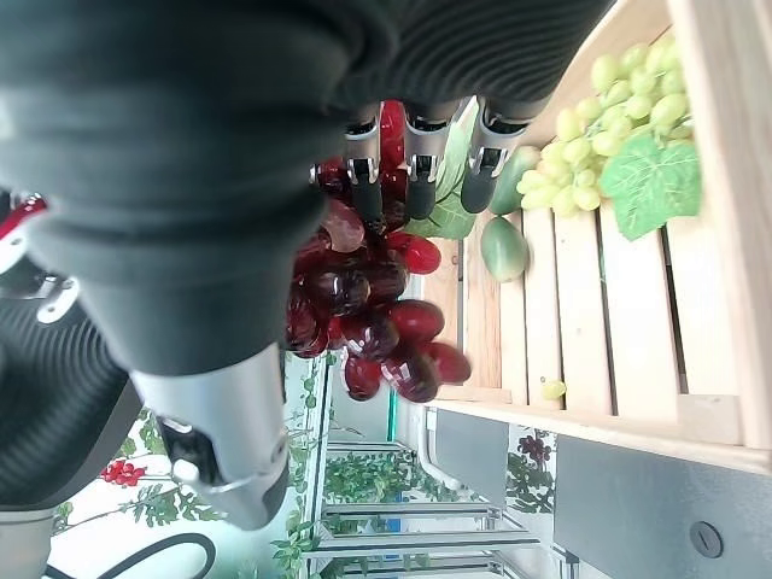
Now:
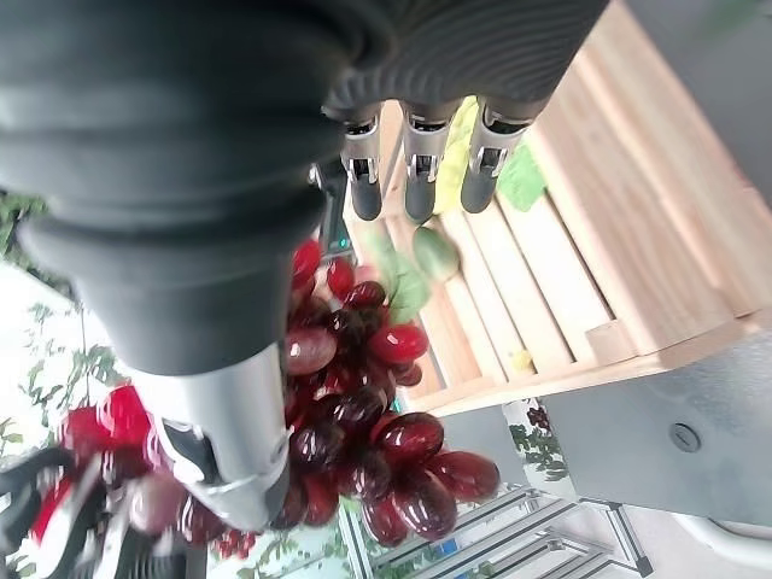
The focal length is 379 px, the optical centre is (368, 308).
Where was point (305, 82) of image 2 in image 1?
on the gripper
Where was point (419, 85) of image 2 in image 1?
on the gripper
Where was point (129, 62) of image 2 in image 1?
on the gripper
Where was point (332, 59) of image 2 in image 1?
on the gripper
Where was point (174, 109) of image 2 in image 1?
on the gripper
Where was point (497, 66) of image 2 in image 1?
on the gripper
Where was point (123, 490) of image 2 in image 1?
hidden
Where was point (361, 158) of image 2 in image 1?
on the gripper
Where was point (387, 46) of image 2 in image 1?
on the gripper
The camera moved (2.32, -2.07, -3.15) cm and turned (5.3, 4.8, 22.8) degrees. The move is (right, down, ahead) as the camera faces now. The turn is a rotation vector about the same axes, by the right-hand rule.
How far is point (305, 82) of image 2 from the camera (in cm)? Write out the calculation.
Match in image 1: it moves with the camera, so can't triangulate
Estimated depth ≈ 5.1 cm
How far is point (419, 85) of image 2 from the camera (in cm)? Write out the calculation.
Match in image 1: it moves with the camera, so can't triangulate
Estimated depth ≈ 8.3 cm
